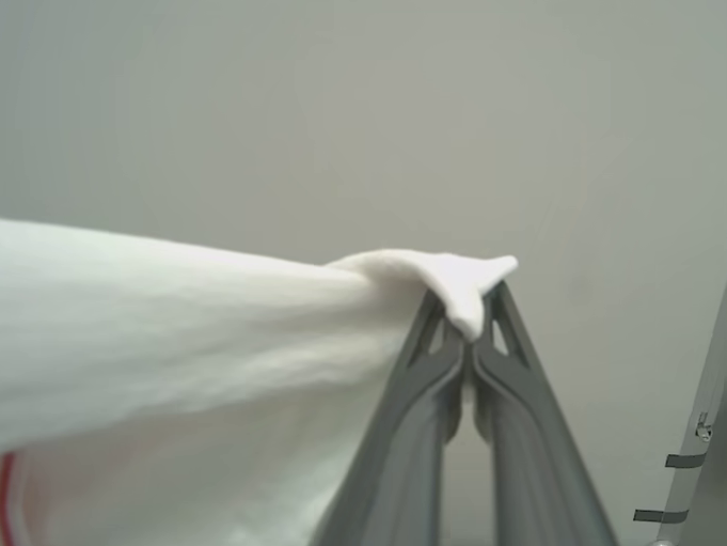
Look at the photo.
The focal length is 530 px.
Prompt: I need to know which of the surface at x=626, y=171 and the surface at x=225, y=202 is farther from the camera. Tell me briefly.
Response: I think the surface at x=225, y=202.

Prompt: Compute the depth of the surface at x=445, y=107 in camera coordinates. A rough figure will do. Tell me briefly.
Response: Roughly 484 millimeters from the viewpoint.

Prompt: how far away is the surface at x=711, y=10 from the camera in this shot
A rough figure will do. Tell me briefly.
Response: Maybe 402 millimeters.

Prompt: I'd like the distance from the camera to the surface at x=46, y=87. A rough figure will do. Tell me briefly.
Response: About 552 millimeters.

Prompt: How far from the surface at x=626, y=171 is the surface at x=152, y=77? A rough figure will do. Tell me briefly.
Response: Somewhere around 466 millimeters.

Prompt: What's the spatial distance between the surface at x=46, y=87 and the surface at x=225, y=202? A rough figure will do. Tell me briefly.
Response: 203 millimeters or so.

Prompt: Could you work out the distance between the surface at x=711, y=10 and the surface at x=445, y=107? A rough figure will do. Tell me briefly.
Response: Straight line: 251 millimeters.

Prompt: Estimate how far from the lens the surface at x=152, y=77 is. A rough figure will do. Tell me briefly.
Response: 527 millimeters, roughly.

